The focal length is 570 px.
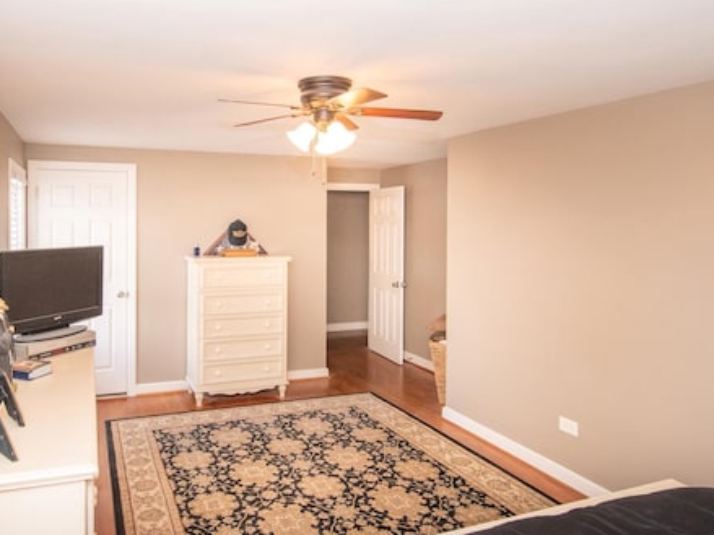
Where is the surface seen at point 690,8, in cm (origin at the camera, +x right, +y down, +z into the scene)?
(107, -84, 191)

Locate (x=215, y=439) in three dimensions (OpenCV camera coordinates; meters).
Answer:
(-1.06, 1.28, 4.23)

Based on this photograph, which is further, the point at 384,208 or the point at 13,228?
the point at 384,208

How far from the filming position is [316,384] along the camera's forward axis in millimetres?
5862

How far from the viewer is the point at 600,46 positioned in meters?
2.29

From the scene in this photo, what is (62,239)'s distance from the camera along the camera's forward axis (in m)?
5.01

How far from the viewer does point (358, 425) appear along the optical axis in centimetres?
463

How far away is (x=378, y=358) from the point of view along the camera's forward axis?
7.05 meters

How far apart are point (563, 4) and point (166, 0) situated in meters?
1.26

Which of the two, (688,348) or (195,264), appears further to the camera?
(195,264)

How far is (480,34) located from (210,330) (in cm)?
374

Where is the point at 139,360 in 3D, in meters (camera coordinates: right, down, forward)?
(-2.07, 0.88, 5.33)

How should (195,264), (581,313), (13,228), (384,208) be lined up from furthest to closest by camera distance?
(384,208) → (195,264) → (13,228) → (581,313)

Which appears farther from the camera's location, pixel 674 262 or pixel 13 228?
pixel 13 228

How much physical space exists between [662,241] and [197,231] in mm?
3915

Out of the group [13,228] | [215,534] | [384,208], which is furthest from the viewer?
[384,208]

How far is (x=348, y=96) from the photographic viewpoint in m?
2.60

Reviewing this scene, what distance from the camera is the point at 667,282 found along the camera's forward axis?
122 inches

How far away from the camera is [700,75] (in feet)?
9.08

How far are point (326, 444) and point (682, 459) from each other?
223cm

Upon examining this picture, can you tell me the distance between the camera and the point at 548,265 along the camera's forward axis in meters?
3.84

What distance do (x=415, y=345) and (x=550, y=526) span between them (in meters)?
4.91

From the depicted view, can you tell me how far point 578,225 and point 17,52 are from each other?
313 centimetres
